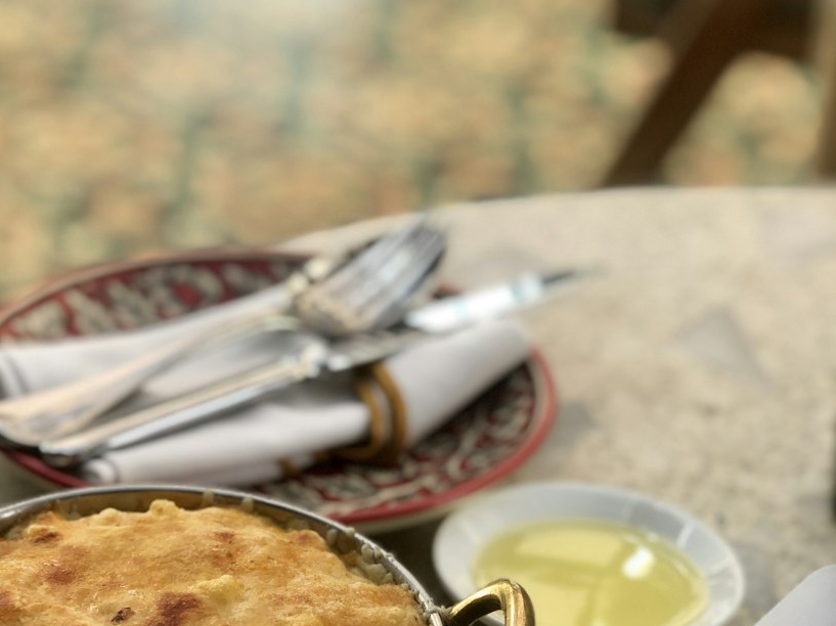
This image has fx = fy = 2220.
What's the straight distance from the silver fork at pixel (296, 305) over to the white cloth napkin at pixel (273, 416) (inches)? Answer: 2.5
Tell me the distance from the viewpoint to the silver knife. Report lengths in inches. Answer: 29.5
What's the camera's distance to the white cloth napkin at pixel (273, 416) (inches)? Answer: 28.8
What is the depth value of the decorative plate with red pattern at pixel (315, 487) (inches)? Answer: 28.5
